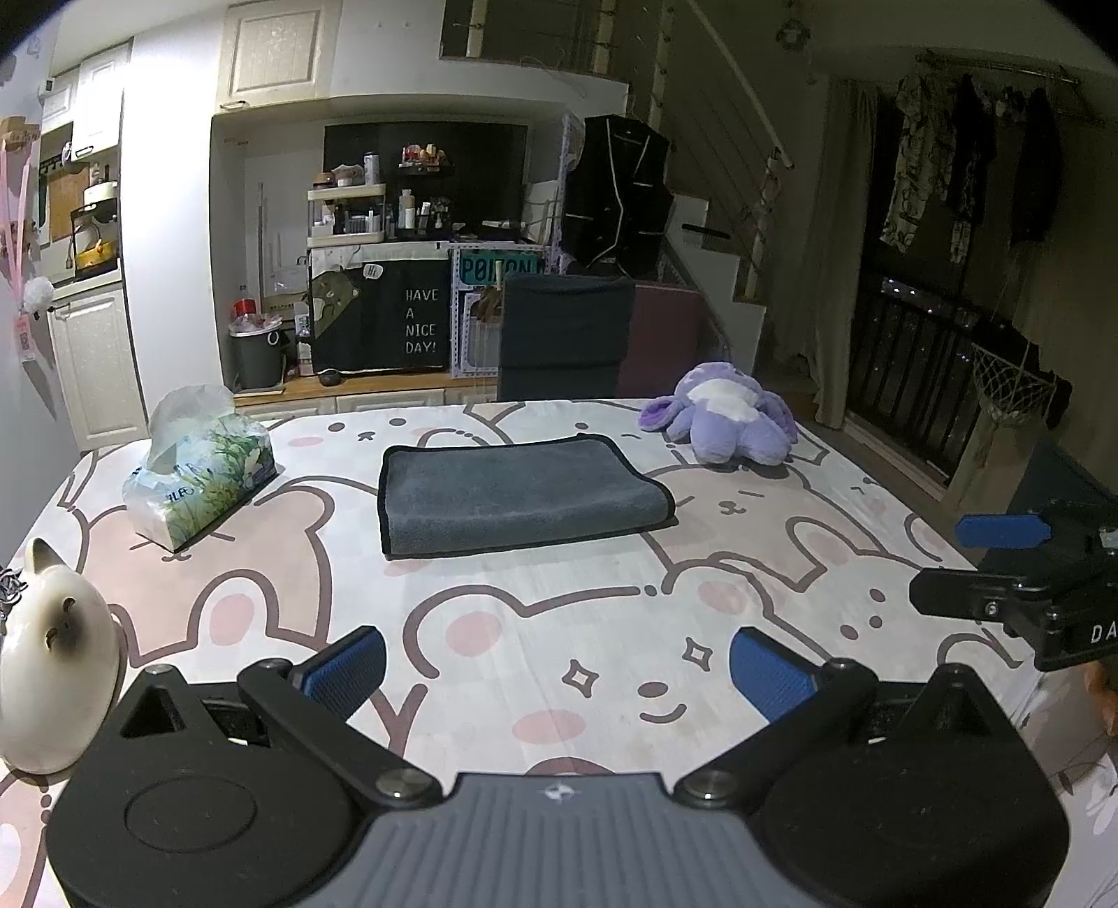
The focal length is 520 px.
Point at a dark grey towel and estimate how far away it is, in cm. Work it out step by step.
Position in the image: (564, 489)
Edges: (378, 503), (663, 485)
Apparent size = √((663 - 378)² + (503 - 485)²) = 286 px
Real size ≈ 29.9 cm
Depth = focal length × real size / apparent size = 520 × 29.9 / 286 = 54.4 cm
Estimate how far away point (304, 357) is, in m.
2.084
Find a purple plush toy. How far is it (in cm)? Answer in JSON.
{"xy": [727, 414], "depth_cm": 67.0}
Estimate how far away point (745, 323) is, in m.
2.452
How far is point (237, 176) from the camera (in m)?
1.642
